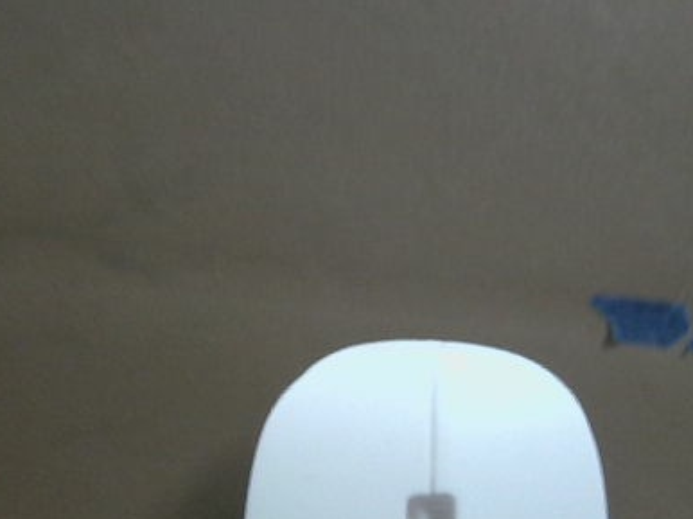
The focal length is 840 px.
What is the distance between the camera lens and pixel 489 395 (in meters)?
0.125

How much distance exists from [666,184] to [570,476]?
0.270 feet

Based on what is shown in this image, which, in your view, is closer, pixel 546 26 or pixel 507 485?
pixel 507 485

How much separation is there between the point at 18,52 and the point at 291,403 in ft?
0.338

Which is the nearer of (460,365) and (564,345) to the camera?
(460,365)

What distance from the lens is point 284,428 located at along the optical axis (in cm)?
12.5

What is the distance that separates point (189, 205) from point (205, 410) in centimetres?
4.4

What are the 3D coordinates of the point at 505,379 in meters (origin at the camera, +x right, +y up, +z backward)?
(0.024, -0.018, -0.126)

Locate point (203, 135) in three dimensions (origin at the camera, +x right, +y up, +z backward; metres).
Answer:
(-0.030, 0.026, -0.179)

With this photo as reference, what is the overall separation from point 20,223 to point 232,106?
5.2cm

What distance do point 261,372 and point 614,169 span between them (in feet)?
0.288

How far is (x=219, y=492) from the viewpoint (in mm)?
181

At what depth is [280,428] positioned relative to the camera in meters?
0.125

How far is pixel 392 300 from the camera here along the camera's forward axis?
7.10 inches

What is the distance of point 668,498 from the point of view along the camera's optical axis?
0.596 feet

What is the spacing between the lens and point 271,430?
0.126 metres

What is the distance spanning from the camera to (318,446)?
12.4cm

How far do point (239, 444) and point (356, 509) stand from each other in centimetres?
6.3

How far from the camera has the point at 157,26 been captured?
0.585ft

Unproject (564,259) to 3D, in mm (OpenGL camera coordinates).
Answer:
(47, 0, -180)

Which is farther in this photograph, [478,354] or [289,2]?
[289,2]
